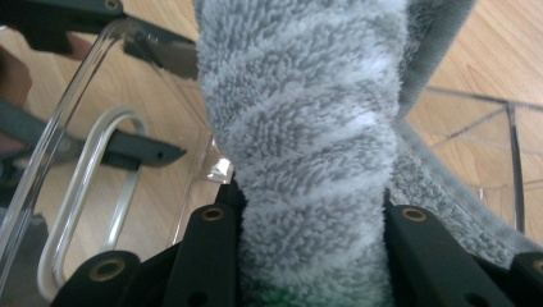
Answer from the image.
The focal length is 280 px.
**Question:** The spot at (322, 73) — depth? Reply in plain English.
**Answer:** About 5.8 cm.

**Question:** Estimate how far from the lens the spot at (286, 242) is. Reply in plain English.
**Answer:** About 6.5 cm from the camera.

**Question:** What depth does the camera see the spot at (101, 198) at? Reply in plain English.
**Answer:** 23.3 cm from the camera.

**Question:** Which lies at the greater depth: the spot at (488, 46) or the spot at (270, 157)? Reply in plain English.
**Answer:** Looks like the spot at (488, 46).

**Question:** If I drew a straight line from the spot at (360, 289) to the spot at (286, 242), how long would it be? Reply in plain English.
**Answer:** 2.0 cm

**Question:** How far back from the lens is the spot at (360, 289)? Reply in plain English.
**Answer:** 6.4 cm or so.

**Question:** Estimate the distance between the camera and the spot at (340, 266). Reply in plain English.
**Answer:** Maybe 6.3 cm.

